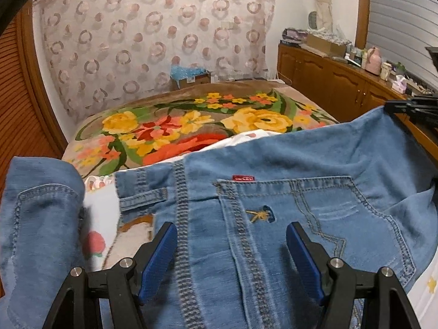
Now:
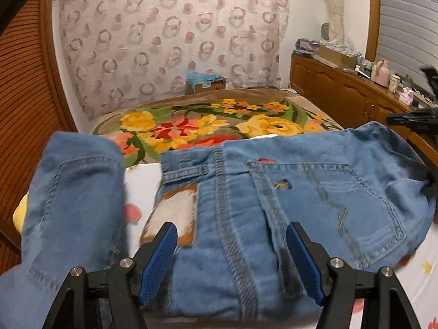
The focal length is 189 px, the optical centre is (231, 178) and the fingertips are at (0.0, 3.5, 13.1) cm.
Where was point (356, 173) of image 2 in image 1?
[355, 184]
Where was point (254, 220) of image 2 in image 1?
[221, 270]
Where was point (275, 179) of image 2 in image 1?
[252, 207]
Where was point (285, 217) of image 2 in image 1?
[263, 266]
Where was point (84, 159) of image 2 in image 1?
[38, 189]
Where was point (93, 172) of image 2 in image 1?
[47, 203]
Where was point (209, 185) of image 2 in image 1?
[168, 216]
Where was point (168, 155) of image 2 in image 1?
[123, 177]
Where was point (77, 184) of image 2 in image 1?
[34, 218]
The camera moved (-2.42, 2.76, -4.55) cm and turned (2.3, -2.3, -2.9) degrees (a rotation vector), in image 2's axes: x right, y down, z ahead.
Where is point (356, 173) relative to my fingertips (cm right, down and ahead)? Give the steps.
Same point in image 1: (355, 184)
Lens distortion: too large to triangulate
Depth by eye ≈ 21.3 cm
Right of the camera ≈ 16.6 cm
Down from the camera ≈ -0.7 cm
From the fingertips = (right, down, depth) − fingertips = (16.6, -0.7, 21.3) − (0.0, 3.5, 13.1) = (16.6, -4.2, 8.2) cm
Would closing now pinch that exact spot? no
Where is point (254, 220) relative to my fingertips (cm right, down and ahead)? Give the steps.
Same point in image 1: (221, 270)
Lens distortion: too large to triangulate
Depth by eye ≈ 15.3 cm
Right of the camera = (x − centre x) × depth / focal length = (254 − 231) × 15.3 / 189 = 1.9 cm
Down from the camera = (y − centre y) × depth / focal length = (220 − 178) × 15.3 / 189 = 3.4 cm
From the fingertips = (right, down, depth) − fingertips = (1.9, 3.4, 15.3) − (0.0, 3.5, 13.1) = (1.9, -0.1, 2.2) cm
Would closing now pinch that exact spot? no
